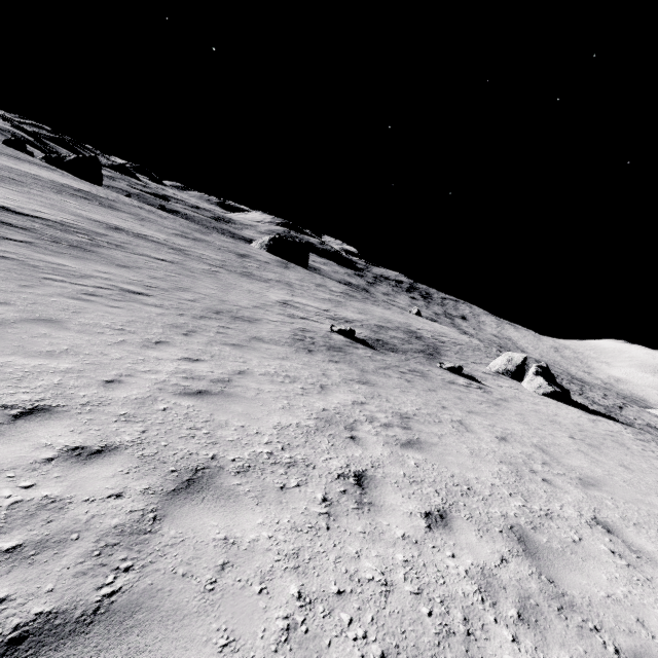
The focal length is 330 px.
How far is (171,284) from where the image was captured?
15.4 metres

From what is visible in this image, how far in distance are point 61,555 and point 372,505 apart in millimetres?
3019

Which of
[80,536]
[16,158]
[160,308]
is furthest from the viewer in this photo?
[16,158]

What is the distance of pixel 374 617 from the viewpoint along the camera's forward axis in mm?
2547

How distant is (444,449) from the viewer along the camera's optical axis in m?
6.73

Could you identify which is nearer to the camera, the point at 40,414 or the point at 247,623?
the point at 247,623

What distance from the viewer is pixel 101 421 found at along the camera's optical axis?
13.5 feet

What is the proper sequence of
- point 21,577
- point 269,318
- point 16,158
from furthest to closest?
point 16,158, point 269,318, point 21,577

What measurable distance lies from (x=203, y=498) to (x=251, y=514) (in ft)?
1.71

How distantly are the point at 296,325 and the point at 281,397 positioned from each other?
10108 mm

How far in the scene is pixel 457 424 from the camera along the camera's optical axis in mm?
9078

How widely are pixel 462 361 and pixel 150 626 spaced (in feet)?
88.7

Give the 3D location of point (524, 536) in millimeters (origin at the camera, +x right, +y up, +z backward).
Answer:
(2586, -2735, -4344)

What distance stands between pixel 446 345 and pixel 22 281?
31.2m

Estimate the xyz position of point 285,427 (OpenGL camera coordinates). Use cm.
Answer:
(-73, -164, -550)

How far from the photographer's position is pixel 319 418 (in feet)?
20.8

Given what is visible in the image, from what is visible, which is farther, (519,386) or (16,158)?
(16,158)

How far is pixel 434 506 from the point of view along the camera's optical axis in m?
4.43

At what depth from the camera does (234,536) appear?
2955 millimetres

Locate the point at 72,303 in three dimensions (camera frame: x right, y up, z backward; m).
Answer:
(-6.58, 0.65, -8.45)

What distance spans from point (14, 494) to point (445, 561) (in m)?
4.02

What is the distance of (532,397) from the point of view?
20281 mm

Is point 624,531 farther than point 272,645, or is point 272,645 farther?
point 624,531
